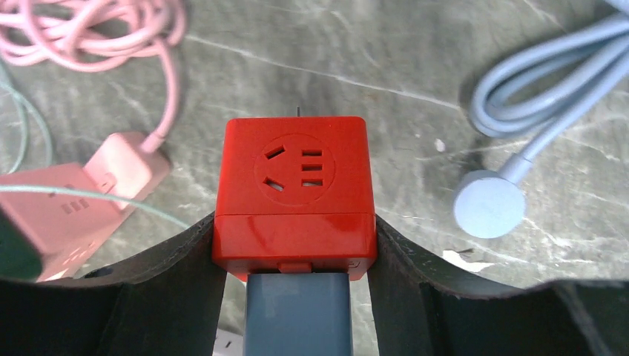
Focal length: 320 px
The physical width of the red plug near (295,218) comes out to 57 mm.
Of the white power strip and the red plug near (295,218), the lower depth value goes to the red plug.
